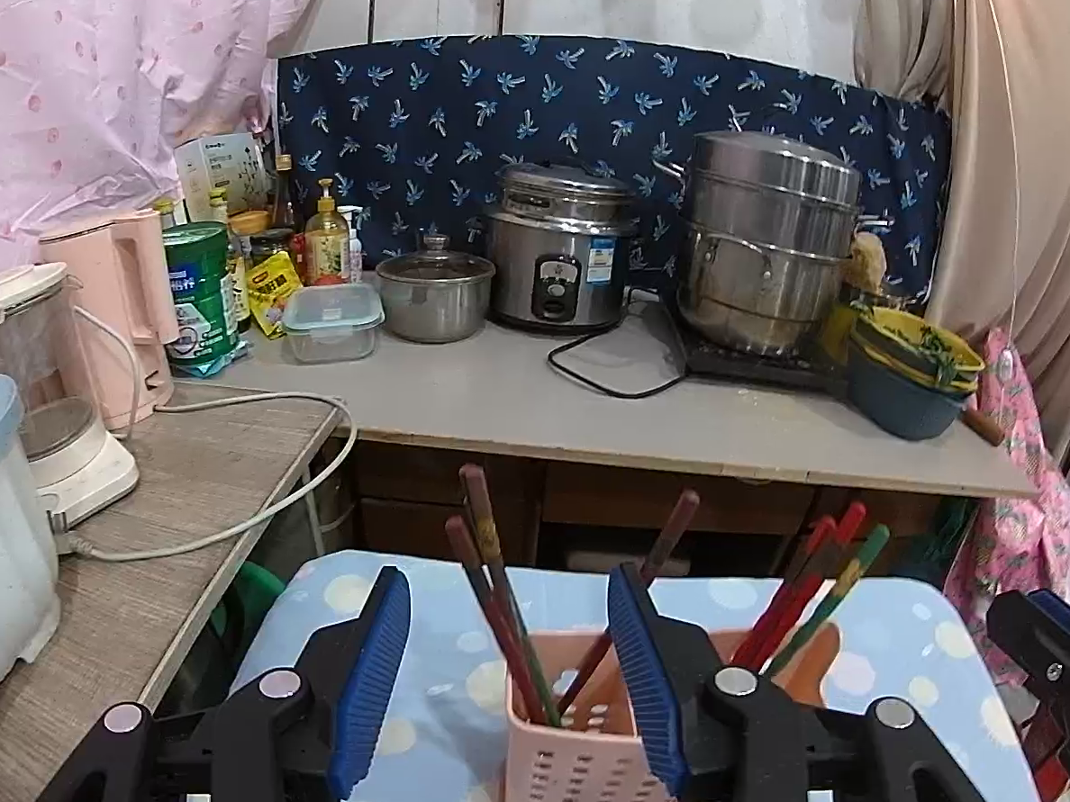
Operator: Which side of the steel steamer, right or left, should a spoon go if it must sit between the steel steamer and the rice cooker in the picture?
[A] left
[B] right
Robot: A
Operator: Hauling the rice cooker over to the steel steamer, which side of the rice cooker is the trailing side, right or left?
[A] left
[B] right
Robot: A
